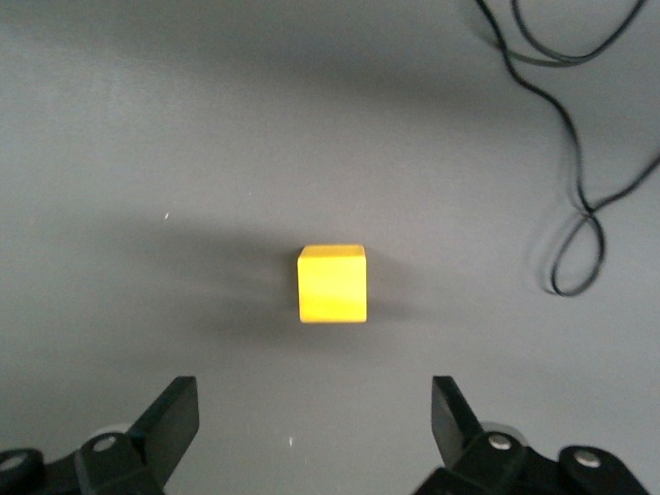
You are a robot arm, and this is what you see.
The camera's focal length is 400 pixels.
Of the two, the block at pixel (332, 284) and point (234, 479), the one nearest the camera is the block at pixel (332, 284).
The estimated depth of point (491, 67) from the camera is 310 mm.
The camera depth at point (444, 69) is 312 mm.
